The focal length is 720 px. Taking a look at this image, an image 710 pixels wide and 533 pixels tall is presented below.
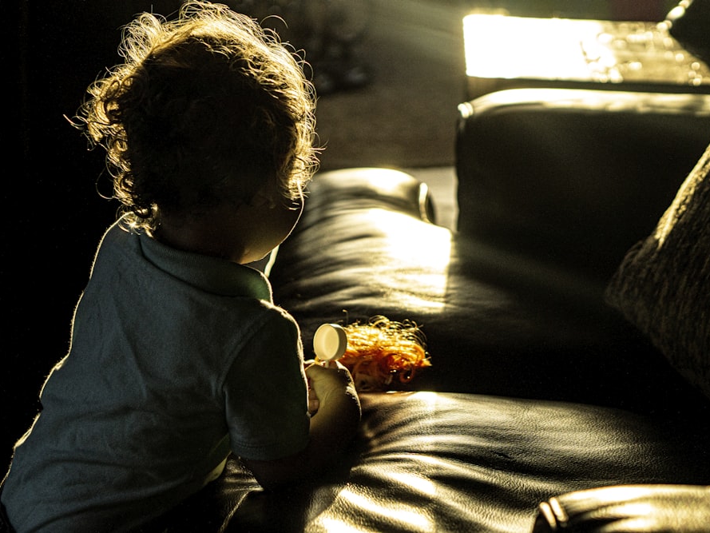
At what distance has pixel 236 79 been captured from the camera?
0.71 m

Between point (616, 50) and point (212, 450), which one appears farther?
point (616, 50)

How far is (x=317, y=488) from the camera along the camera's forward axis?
0.78 m

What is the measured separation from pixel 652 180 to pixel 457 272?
15.6 inches

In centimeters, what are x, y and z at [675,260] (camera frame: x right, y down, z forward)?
(46, -1, 101)

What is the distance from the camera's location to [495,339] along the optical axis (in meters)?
1.08

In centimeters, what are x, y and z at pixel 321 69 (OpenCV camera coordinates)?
(-17, -98, 359)

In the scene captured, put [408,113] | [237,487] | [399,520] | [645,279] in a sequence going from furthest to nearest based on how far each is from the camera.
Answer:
[408,113] > [645,279] > [237,487] > [399,520]

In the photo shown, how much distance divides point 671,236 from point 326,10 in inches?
111

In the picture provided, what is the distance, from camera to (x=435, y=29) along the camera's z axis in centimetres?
447

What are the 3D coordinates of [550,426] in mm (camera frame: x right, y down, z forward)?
(238, 194, 869)

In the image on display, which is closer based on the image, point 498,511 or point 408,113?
point 498,511

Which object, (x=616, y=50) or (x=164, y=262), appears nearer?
(x=164, y=262)

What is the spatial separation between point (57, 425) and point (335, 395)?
0.32 meters

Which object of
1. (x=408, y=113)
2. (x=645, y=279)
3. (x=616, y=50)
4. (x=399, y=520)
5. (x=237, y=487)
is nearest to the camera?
(x=399, y=520)

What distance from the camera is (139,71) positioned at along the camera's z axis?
2.40 ft

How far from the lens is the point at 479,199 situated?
144cm

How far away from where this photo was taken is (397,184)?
62.5 inches

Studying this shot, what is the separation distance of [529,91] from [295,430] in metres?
0.98

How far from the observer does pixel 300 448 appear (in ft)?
2.49

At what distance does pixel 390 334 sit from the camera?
1065mm

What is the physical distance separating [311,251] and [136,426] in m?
0.64

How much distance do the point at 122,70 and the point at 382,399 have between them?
512 mm
